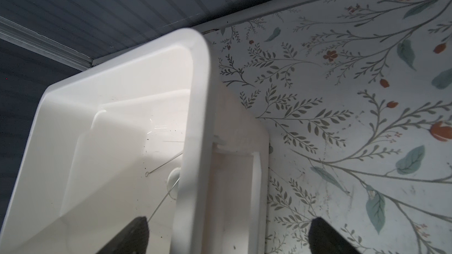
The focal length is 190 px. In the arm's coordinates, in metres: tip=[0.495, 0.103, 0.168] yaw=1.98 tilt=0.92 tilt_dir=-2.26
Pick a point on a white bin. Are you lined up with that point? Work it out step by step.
White bin: pixel (82, 167)
Spot straight below the gripper: (293, 203)
Offset right in the picture ≈ -0.314 m
Offset up in the picture ≈ 0.050 m
Picture right, in the arm's axes = (cos(yaw), sin(yaw)) = (cos(1.98), sin(1.98)) = (-0.398, 0.917)
Picture up, in the arm's axes = (-sin(yaw), cos(yaw)) = (-0.917, -0.398)
Move = offset right × picture right + offset up × picture up = -0.314 × (-0.398, 0.917) + 0.050 × (-0.917, -0.398) = (0.079, -0.308) m
Goal = tip + move = (0.495, 0.103) + (0.079, -0.308) = (0.574, -0.205) m
Distance to move = √(0.079² + (-0.308)²) = 0.318 m
Lined up (within 0.02 m)? 0.318 ≥ 0.02, so no
